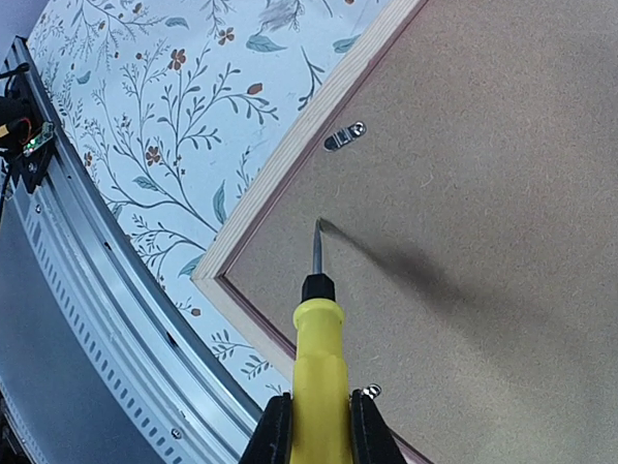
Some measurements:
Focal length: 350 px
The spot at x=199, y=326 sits 23.3 cm from the camera.
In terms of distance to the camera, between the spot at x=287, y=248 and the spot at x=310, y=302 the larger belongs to the spot at x=287, y=248.
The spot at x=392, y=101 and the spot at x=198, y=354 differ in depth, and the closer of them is the spot at x=392, y=101.
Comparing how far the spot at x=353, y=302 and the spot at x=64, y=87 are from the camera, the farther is the spot at x=64, y=87.
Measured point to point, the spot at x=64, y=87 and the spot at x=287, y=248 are 32.2 cm apart.
